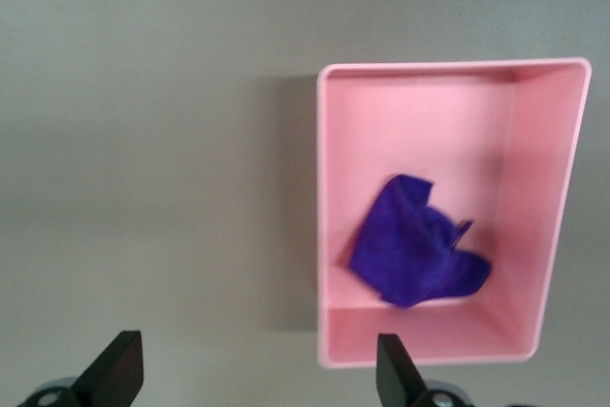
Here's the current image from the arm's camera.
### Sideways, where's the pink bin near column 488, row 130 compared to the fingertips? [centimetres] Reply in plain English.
I need to move sideways to line up with the pink bin, and the move is 24.7 centimeters to the right.

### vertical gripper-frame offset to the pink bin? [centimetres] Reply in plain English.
Measured in the wrist cam image, the pink bin's vertical distance from the end effector's aim line is 10.2 centimeters up.

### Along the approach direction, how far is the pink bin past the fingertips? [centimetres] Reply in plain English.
The fingertips would come level with the pink bin after a forward move of 31.6 centimeters.

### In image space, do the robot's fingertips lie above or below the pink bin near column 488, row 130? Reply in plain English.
In the photo, the robot's fingertips are below the pink bin near column 488, row 130.

